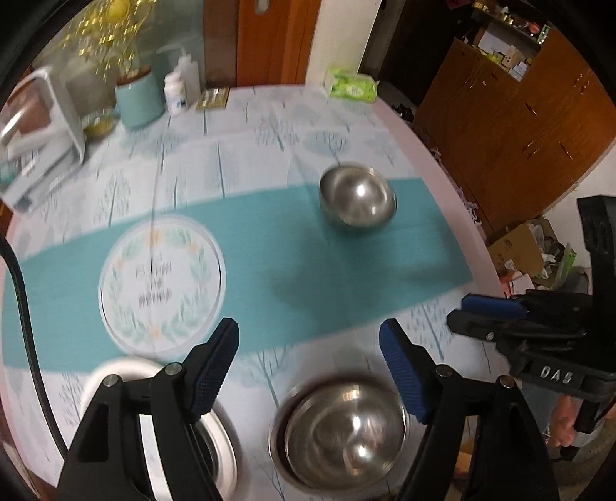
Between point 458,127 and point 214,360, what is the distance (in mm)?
2071

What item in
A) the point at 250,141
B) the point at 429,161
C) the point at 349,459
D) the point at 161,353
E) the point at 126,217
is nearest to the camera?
the point at 349,459

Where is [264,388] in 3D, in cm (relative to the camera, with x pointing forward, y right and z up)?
(24.1, -4.9, -14.5)

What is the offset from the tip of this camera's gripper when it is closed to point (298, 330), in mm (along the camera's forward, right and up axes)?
(145, -10, -48)

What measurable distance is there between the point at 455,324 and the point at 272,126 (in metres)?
0.460

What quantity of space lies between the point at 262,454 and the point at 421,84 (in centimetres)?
313.6

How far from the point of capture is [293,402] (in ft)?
0.650

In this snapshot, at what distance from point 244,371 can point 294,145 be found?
383 millimetres

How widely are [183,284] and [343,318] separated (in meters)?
0.209

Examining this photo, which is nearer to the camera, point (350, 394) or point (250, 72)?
point (350, 394)

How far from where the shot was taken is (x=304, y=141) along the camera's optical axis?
1.365 feet

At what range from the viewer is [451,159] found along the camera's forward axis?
5.024 ft

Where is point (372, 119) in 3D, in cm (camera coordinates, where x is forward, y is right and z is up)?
(49.7, 16.2, 35.1)

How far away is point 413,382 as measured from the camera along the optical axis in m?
0.074

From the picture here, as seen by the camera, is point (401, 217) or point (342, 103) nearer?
point (401, 217)

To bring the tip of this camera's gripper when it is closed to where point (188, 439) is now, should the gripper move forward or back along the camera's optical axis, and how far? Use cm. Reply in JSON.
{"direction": "back", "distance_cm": 8.6}

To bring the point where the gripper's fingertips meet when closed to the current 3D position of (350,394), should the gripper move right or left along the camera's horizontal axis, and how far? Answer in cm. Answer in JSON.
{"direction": "right", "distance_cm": 4.6}

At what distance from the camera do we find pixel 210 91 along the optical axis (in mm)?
455

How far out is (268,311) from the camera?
280 millimetres

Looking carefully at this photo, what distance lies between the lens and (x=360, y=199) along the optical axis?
1.087ft

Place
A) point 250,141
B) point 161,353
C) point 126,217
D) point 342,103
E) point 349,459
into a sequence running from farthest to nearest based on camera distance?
1. point 342,103
2. point 250,141
3. point 126,217
4. point 161,353
5. point 349,459

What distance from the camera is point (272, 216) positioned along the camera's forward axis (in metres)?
0.334

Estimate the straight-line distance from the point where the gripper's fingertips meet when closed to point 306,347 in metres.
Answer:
0.154

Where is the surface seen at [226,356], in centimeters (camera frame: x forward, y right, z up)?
(9.6, -3.6, -4.3)

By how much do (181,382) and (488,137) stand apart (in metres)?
1.944

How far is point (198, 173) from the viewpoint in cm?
34.9

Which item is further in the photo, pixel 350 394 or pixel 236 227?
pixel 236 227
